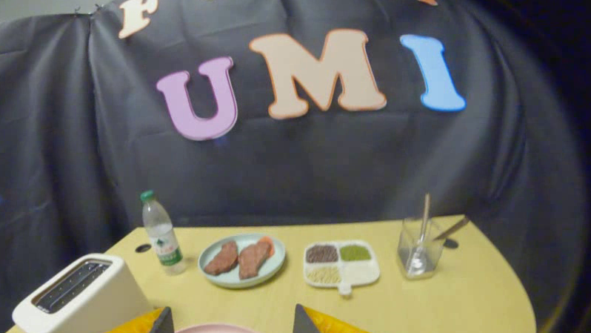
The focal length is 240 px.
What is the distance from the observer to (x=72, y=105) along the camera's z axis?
62.4cm

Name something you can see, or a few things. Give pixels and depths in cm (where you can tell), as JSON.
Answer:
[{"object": "pale green plate", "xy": [241, 259], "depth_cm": 49.9}, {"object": "water bottle", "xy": [161, 233]}, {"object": "yellow counter", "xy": [460, 310]}]

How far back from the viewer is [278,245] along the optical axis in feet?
1.812

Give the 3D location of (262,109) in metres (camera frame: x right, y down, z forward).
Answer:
(-0.089, -0.198, 0.708)

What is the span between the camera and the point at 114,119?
73.8 cm

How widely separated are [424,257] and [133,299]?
21.08 inches

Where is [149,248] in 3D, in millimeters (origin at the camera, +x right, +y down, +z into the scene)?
(-432, 268, 587)

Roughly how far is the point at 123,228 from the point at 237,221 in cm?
50.2

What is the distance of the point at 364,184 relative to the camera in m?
0.732

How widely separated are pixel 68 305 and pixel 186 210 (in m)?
0.684

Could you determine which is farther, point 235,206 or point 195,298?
point 235,206

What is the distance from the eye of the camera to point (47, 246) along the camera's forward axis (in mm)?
433

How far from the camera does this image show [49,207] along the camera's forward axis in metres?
0.484

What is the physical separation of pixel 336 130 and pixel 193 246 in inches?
21.98

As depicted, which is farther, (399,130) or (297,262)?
(399,130)

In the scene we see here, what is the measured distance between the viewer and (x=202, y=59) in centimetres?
68.1

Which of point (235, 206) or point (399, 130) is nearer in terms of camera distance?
point (399, 130)

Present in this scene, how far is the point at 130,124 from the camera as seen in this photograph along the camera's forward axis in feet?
2.470
